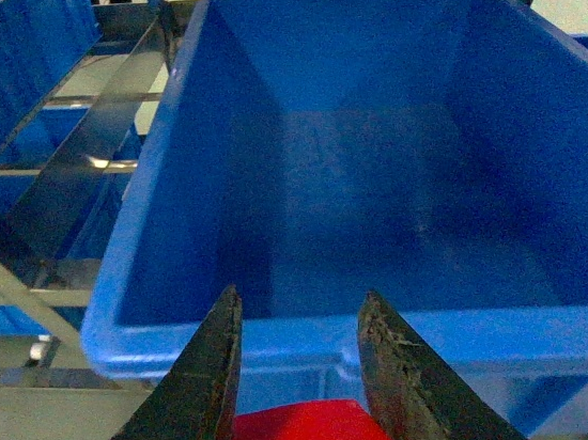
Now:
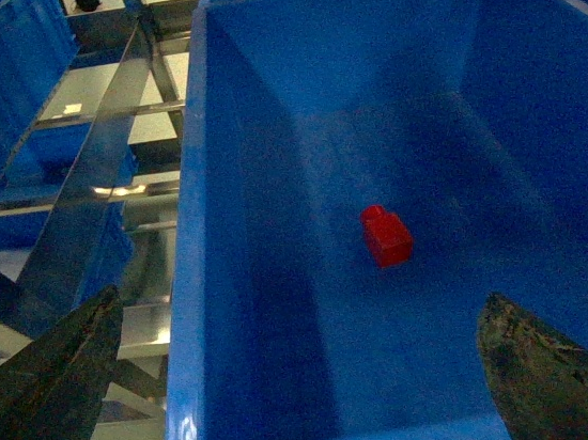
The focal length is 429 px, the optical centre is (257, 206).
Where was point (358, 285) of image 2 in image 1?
[314, 259]
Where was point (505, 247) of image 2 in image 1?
[457, 240]
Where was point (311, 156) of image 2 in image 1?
[294, 146]
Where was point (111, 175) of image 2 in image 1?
[110, 149]
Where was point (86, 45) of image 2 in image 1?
[107, 34]
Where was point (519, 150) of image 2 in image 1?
[487, 157]
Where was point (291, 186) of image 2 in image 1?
[270, 170]
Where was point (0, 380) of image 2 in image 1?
on the gripper
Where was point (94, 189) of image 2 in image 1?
[89, 159]
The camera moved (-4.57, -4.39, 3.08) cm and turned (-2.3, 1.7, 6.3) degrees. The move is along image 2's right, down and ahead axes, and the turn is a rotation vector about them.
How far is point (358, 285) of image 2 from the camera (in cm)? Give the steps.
Match in image 1: (314, 259)
Lens distortion: small
With the camera's turn undone = (314, 259) rotated by (2.3, -1.7, -6.3) degrees = (305, 236)
Disparity in x = 305 - 358 = -53 px
Pixels from centre = 305 - 257 = 48 px
Depth = (focal length * move right - pixels from centre * move ahead) / disparity = (429 * (-4.57) - 48 * 3.08) / (-53) = (-1960.53 - 147.84) / (-53) = -2108.37 / (-53) = 39.8 cm
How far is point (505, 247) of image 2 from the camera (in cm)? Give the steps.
Match in image 1: (457, 240)
Lens distortion: small
With the camera's turn undone = (457, 240) rotated by (2.3, -1.7, -6.3) degrees = (443, 201)
Disparity in x = 443 - 505 = -62 px
Pixels from centre = 443 - 257 = 186 px
Depth = (focal length * move right - pixels from centre * move ahead) / disparity = (429 * (-4.57) - 186 * 3.08) / (-62) = (-1960.53 - 572.88) / (-62) = -2533.41 / (-62) = 40.9 cm
